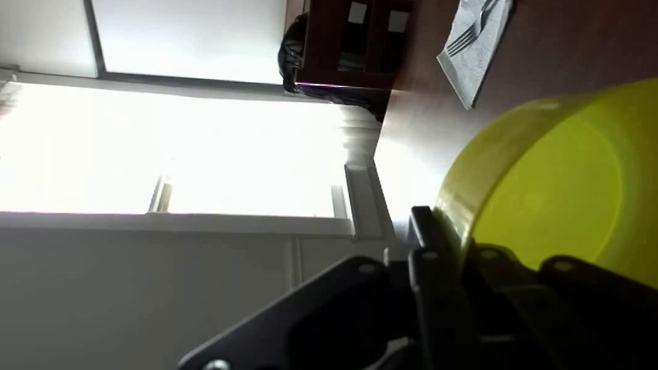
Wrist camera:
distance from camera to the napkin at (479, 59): 0.59 metres
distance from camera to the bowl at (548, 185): 0.19 metres
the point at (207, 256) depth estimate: 1.62 metres
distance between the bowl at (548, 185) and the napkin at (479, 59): 0.45 metres
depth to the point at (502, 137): 0.14 metres
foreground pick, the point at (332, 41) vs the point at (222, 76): the point at (332, 41)
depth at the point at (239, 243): 1.67 metres
